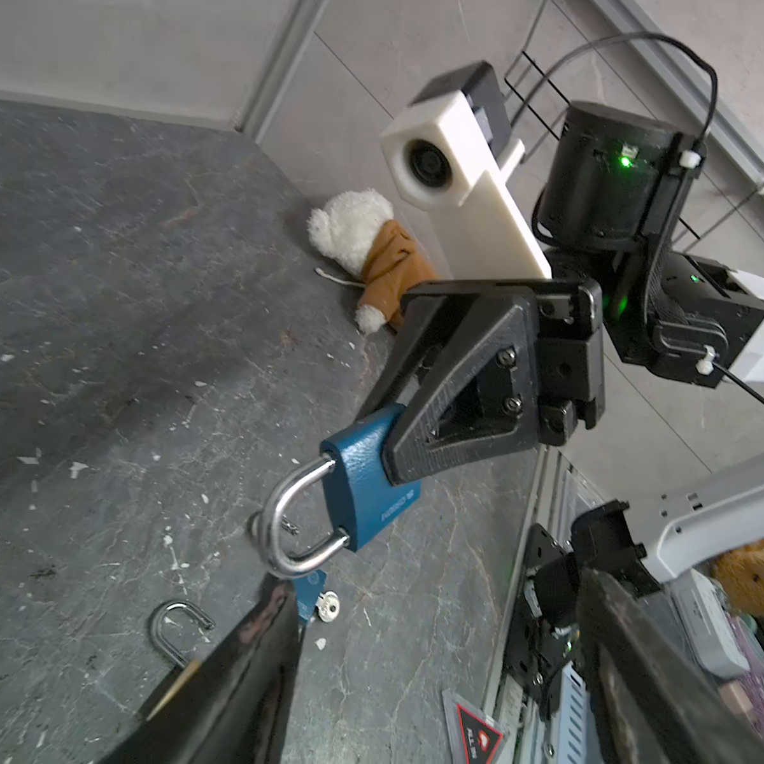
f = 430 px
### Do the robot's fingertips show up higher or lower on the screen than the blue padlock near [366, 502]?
Lower.

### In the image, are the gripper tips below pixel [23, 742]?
No.

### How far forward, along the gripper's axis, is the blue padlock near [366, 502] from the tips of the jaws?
0.045 m.

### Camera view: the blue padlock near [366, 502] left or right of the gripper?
Left.

